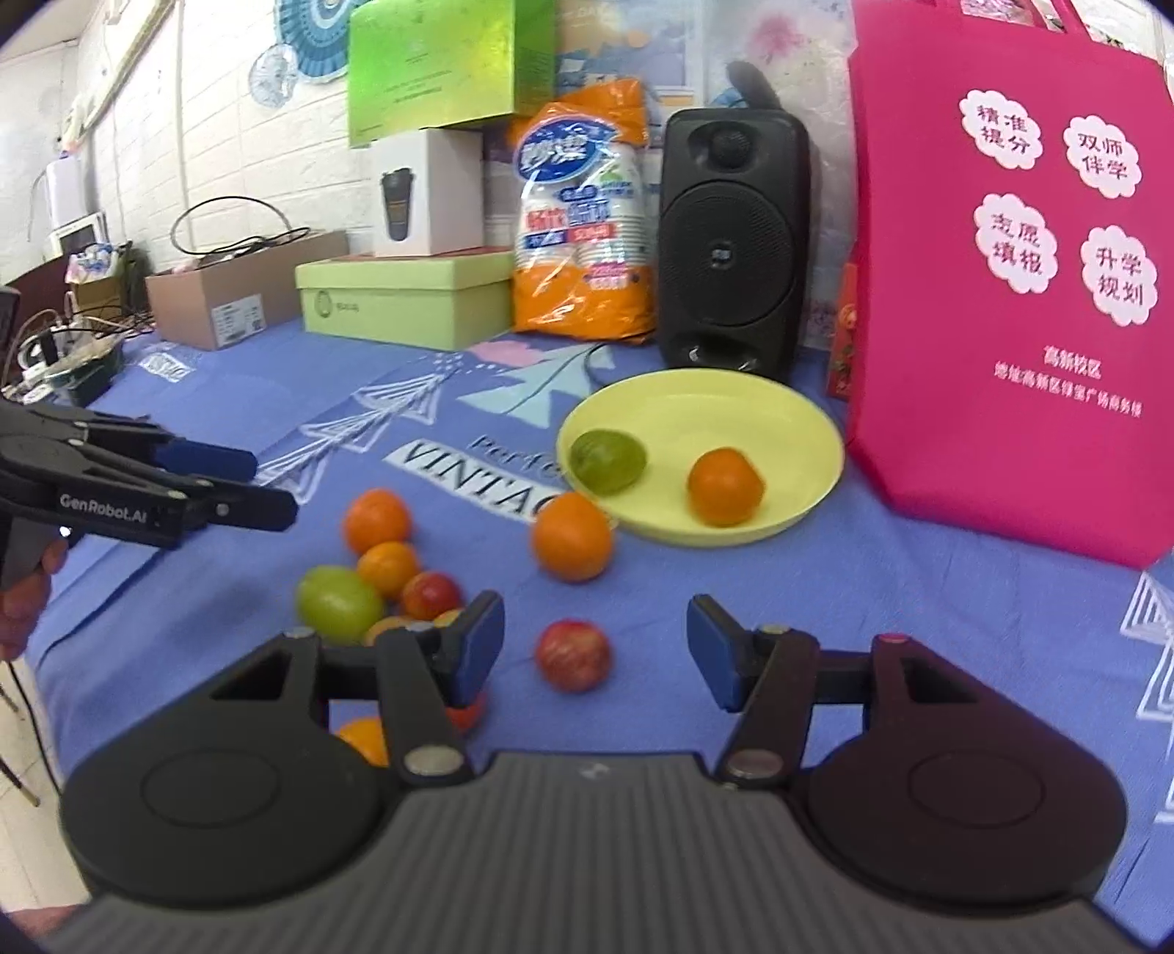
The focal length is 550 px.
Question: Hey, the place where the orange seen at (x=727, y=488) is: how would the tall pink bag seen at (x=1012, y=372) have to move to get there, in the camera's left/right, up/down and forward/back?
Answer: 187 mm left, 69 mm down, 24 mm forward.

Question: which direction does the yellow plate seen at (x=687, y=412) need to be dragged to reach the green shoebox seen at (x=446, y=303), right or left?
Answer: Left.

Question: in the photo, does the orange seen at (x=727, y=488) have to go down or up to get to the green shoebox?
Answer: Up.

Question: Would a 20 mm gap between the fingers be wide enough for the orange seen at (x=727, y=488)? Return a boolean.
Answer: False

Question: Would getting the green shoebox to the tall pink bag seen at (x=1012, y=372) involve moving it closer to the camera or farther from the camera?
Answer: Closer.

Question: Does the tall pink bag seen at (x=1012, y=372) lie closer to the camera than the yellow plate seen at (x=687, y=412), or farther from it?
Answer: Closer.

